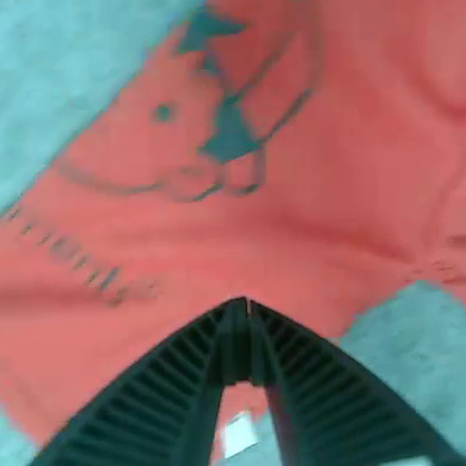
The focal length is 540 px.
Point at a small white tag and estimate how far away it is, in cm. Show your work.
Pixel: (238, 434)
Endpoints: (222, 441), (253, 426)
Size in the image = √((253 - 222)² + (441 - 426)²) = 34 px
Real size ≈ 1.6 cm
Depth = focal length × real size / size in the image = 540 × 1.6 / 34 = 25.4 cm
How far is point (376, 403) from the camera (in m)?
0.09
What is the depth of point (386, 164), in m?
0.22
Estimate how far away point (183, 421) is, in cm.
9.2
